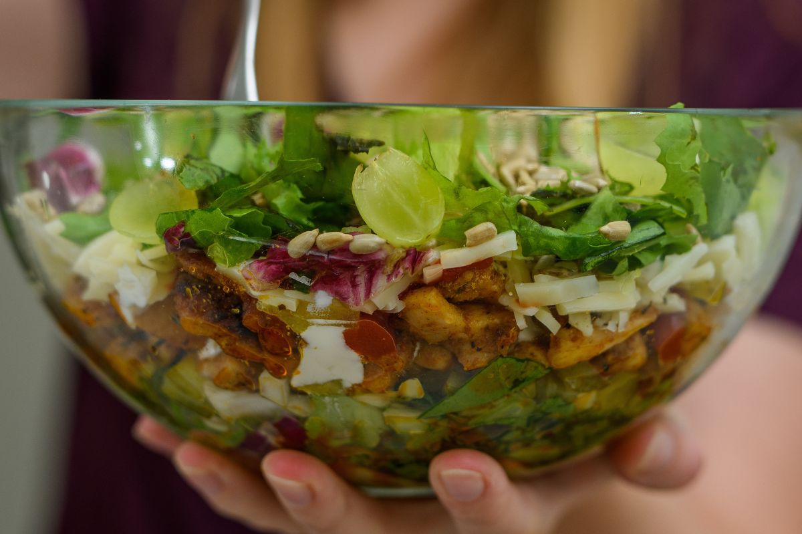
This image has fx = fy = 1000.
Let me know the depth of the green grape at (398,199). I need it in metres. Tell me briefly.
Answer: The range from the camera to the green grape at (398,199) is 0.236 m.
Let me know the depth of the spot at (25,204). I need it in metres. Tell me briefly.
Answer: The range from the camera to the spot at (25,204) is 0.295 m.
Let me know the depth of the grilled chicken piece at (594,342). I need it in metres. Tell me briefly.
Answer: The range from the camera to the grilled chicken piece at (594,342) is 0.257 m.
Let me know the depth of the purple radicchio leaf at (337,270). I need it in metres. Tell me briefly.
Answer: The range from the camera to the purple radicchio leaf at (337,270) is 0.241 m.
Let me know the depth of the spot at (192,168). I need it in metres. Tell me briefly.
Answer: The range from the camera to the spot at (192,168) is 0.252 m.
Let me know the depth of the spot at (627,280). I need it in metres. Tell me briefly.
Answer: The range from the camera to the spot at (627,280) is 0.254 m.
